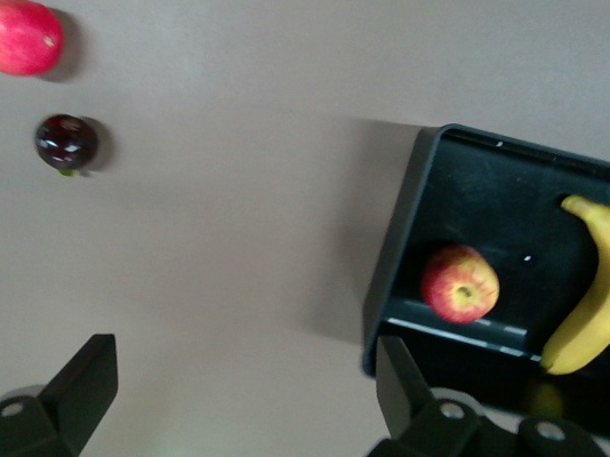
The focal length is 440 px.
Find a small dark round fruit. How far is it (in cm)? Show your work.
Position in the image: (66, 142)
Edge pixels: (44, 120), (87, 163)
Apparent span = sqrt((87 - 44)^2 + (163 - 120)^2) = 61 px
Physical span ≈ 6.0 cm
Distance = focal length * physical span / apparent span = 440 * 6.0 / 61 = 43.3 cm
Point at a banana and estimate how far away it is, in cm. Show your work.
Position in the image: (604, 312)
Edge pixels: (584, 365), (605, 206)
Apparent span = sqrt((605 - 584)^2 + (365 - 206)^2) = 160 px
Physical span ≈ 16.6 cm
Distance = focal length * physical span / apparent span = 440 * 16.6 / 160 = 45.7 cm
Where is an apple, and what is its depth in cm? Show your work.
Position in the image: (459, 283)
Edge pixels: (431, 257), (487, 312)
Apparent span = sqrt((487 - 431)^2 + (312 - 257)^2) = 78 px
Physical span ≈ 7.2 cm
Distance = focal length * physical span / apparent span = 440 * 7.2 / 78 = 40.6 cm
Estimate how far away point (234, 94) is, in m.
0.463
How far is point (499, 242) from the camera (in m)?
0.471
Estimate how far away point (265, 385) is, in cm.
54.1
